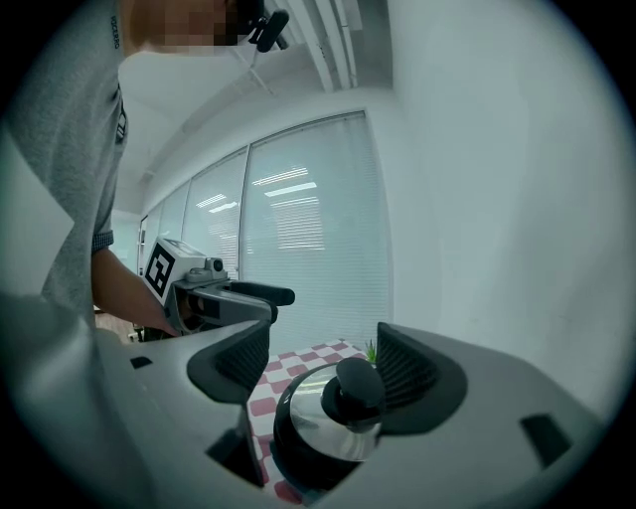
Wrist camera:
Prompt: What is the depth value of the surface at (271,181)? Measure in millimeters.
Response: 1085 millimeters

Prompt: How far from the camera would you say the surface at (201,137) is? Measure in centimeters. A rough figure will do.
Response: 158 centimeters

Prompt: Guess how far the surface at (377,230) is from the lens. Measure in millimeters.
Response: 822 millimeters

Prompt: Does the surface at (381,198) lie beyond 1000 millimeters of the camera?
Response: No

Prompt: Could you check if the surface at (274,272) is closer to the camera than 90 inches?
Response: Yes

